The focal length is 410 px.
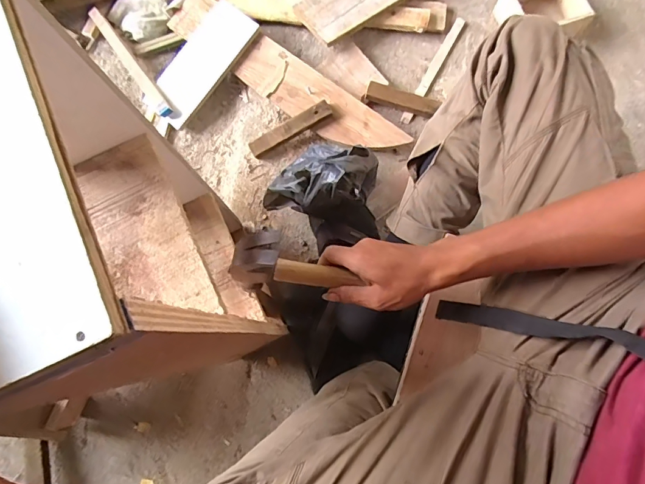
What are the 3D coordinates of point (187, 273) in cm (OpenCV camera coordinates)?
(-12.1, 2.9, 37.3)

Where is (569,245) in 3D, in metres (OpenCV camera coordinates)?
(0.229, 0.004, 0.385)

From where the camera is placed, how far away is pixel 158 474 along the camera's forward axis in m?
0.707

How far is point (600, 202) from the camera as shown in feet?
1.222

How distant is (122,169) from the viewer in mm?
401

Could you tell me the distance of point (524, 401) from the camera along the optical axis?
1.284 feet

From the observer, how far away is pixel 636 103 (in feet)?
2.697

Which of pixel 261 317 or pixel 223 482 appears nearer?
pixel 223 482

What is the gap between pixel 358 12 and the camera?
839 mm

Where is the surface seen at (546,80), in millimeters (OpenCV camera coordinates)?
(266, -192, 492)

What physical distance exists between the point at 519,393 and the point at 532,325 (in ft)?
0.220

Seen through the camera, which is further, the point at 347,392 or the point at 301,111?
the point at 301,111

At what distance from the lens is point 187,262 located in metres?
0.375

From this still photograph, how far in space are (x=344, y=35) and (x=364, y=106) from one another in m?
0.170

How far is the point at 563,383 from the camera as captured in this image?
353 mm

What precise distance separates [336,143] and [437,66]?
0.891 feet

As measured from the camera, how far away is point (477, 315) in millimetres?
476

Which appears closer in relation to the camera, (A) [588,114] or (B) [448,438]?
(B) [448,438]

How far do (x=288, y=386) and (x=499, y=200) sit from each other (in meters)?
0.469

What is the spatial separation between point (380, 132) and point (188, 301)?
544 mm

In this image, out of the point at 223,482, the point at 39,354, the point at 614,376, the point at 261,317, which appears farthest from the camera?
the point at 261,317

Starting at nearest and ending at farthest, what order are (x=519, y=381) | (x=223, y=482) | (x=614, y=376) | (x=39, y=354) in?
(x=39, y=354), (x=614, y=376), (x=519, y=381), (x=223, y=482)
